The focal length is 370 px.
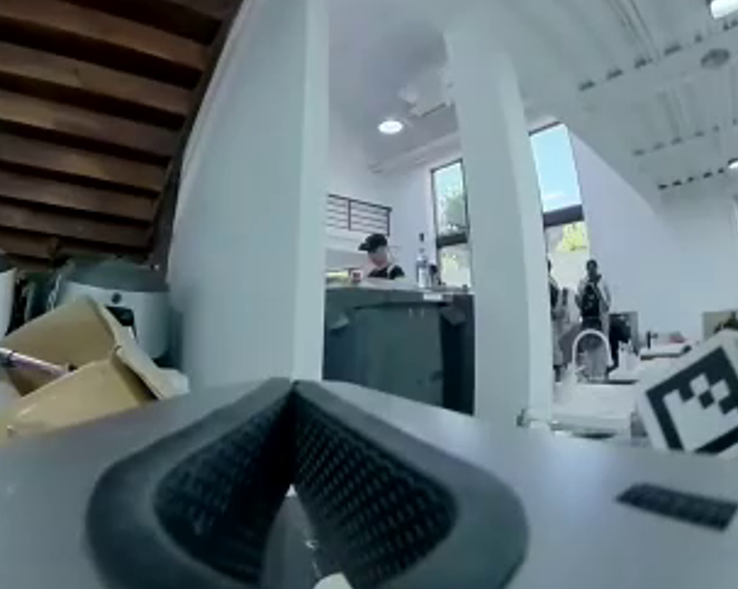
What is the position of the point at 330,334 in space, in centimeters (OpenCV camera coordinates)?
(-12.4, 13.3, 121.1)

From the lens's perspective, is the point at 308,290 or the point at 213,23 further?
the point at 213,23

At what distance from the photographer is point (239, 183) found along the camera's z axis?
4.445 ft

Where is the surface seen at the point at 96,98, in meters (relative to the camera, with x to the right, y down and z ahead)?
(-1.350, -0.943, 1.328)

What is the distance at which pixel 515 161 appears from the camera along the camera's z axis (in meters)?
1.411

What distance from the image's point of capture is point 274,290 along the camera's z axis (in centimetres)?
106.5

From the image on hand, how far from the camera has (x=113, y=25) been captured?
1078 mm

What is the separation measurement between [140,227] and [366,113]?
17.846 feet

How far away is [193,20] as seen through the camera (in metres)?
1.231

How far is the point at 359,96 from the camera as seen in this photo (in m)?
5.827

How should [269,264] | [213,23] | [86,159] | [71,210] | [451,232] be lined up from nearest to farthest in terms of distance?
[269,264] → [213,23] → [86,159] → [71,210] → [451,232]

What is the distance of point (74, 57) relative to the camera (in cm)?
112.3

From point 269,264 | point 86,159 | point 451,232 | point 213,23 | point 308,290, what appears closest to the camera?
point 308,290

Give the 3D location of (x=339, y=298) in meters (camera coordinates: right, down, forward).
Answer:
(-0.094, 0.013, 1.215)

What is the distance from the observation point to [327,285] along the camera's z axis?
4.133 feet

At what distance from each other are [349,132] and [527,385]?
706.3cm

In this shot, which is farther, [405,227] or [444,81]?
[405,227]

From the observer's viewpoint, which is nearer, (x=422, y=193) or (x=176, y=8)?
(x=176, y=8)

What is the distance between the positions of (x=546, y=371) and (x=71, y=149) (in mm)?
2541

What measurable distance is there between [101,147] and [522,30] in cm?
262.4

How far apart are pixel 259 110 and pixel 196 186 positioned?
0.883 metres

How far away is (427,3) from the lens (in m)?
1.390

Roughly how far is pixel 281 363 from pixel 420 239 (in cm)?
620.3
